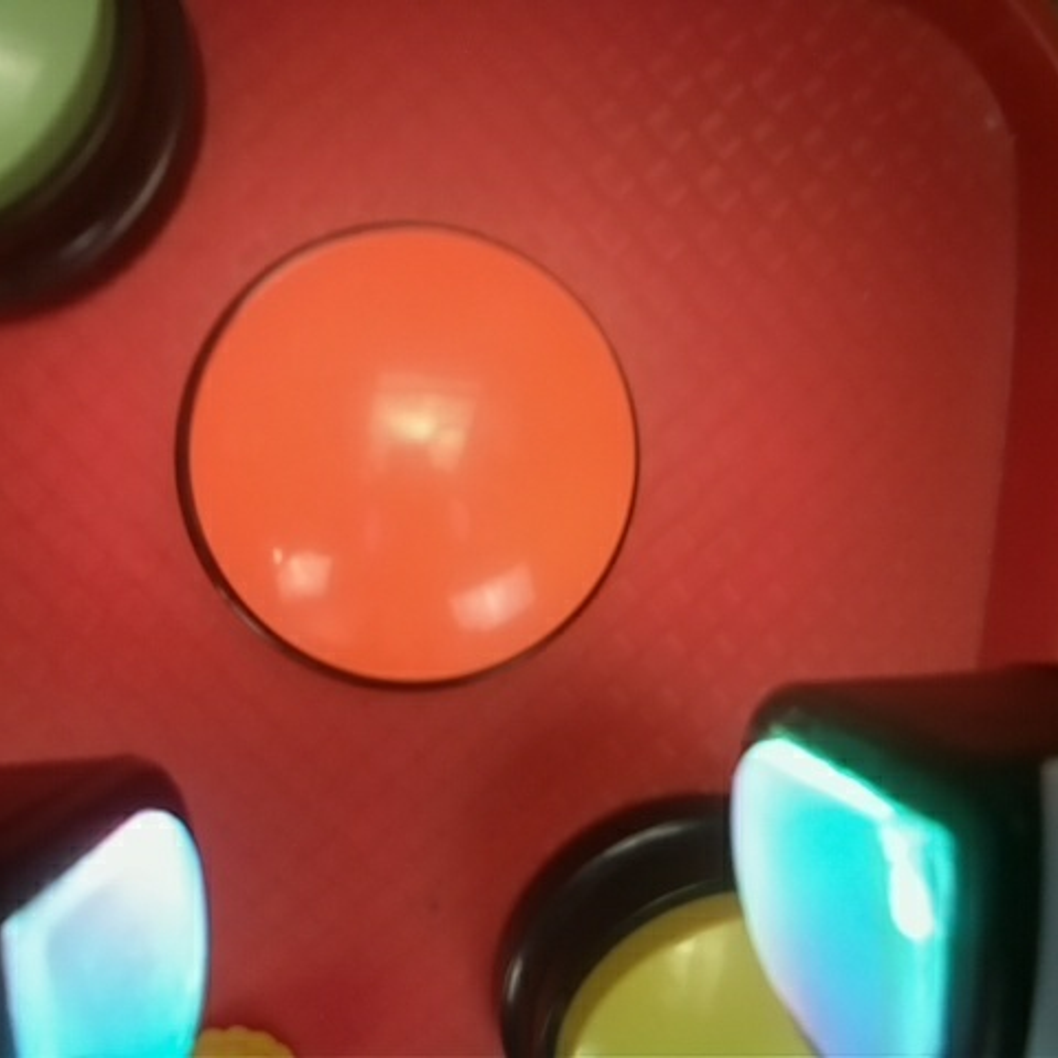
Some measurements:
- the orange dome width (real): 7.4 centimetres
